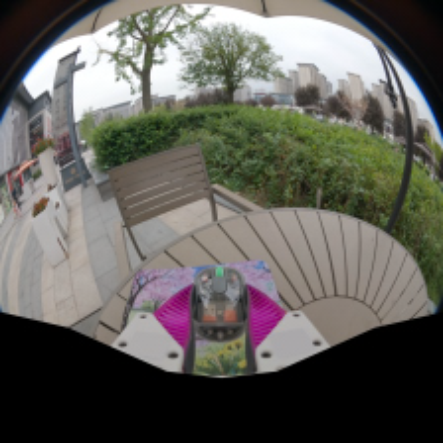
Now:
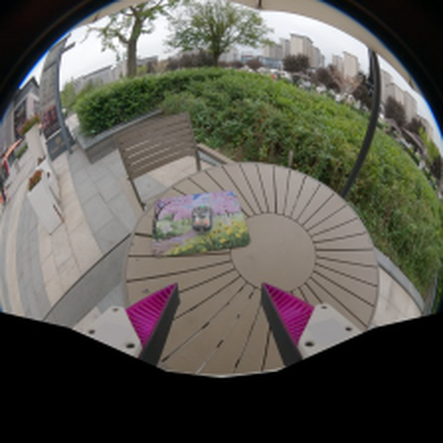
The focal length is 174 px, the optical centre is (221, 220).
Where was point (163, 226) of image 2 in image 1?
[138, 321]
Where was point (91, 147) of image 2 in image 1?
[104, 183]
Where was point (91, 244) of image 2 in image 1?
[93, 289]
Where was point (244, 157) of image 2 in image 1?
[267, 200]
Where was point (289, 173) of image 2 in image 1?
[339, 219]
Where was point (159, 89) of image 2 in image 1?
[174, 127]
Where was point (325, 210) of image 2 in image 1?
[390, 271]
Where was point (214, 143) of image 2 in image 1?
[234, 185]
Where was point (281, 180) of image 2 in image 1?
[334, 234]
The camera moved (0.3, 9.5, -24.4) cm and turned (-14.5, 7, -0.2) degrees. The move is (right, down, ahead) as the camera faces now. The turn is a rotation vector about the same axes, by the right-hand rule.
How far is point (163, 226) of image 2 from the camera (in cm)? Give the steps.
In image 1: (138, 321)
Lens distortion: too large to triangulate
Depth by eye ≈ 49.4 cm
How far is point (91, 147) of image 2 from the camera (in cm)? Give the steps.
In image 1: (104, 183)
Lens distortion: too large to triangulate
Depth by eye ≈ 206.0 cm
